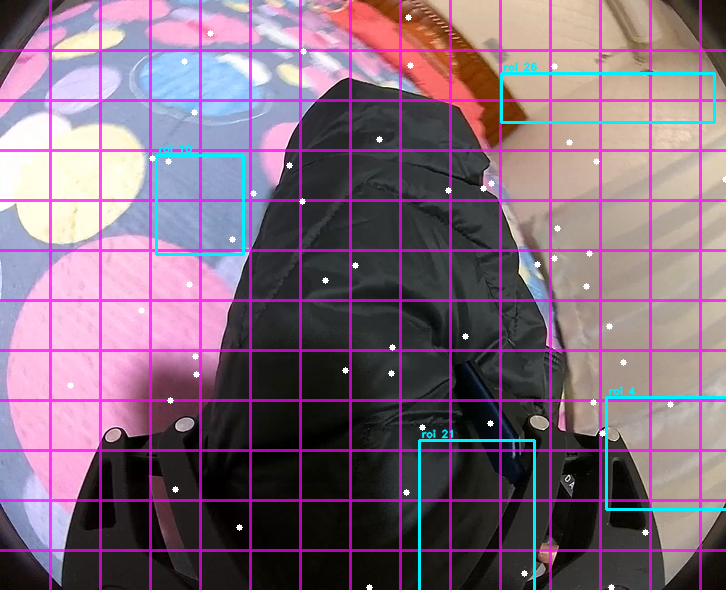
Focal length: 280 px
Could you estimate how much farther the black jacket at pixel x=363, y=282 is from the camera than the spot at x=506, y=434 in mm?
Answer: 28
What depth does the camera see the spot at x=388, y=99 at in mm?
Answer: 130
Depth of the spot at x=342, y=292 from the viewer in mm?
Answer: 95
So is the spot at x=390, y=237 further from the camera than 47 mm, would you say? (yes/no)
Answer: Yes
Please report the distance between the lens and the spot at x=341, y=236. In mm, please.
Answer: 106
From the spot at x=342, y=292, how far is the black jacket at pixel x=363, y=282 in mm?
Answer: 9
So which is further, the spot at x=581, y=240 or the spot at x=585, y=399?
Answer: spot at x=581, y=240
